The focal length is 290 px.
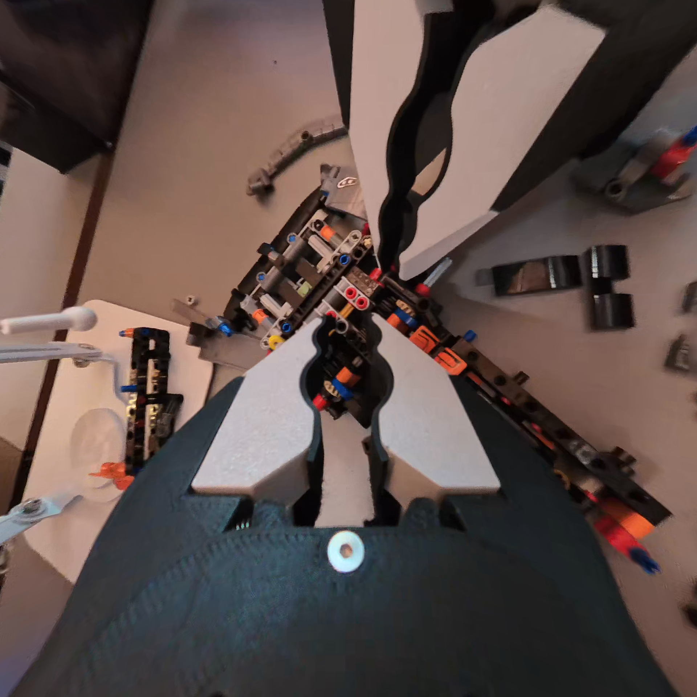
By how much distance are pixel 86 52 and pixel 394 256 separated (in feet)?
1.096

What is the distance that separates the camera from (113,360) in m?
0.241

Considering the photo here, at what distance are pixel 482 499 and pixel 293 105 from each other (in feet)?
0.891

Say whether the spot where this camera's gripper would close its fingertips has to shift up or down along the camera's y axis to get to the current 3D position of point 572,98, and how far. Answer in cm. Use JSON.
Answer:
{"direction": "up", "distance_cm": 4.0}

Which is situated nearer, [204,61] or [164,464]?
[164,464]

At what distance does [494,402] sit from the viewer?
0.140 m

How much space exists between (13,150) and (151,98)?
0.212 m

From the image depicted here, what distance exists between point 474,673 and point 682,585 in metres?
0.168

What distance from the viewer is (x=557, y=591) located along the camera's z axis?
0.047 m

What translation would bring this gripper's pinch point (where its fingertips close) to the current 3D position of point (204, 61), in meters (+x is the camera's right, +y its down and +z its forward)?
(-0.123, -0.230, 0.098)

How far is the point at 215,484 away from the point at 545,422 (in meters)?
0.131

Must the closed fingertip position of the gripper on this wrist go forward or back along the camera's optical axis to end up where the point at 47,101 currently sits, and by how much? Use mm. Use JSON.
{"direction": "forward", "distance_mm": 83}

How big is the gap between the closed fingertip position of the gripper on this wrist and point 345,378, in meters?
0.031

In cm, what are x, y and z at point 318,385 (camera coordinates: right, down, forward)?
(-1.1, 1.3, 10.7)

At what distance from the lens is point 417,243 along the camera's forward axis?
11.8 centimetres

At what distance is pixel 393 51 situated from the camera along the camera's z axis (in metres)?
0.082

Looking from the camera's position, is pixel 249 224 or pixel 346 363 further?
pixel 249 224

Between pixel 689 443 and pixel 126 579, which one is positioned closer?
pixel 126 579

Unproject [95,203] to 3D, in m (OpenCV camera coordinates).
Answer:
(-0.243, -0.139, 0.280)

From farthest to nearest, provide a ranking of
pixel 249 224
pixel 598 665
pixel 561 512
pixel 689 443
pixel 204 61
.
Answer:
pixel 204 61, pixel 249 224, pixel 689 443, pixel 561 512, pixel 598 665

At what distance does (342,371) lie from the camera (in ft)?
0.489

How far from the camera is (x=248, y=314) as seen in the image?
0.647ft

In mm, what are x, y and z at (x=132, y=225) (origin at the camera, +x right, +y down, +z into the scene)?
(-193, -110, 261)

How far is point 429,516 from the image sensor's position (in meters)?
0.057

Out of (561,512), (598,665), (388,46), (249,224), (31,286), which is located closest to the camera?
(598,665)

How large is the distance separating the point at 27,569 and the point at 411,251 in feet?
1.380

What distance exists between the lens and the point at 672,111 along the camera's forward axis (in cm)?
14.4
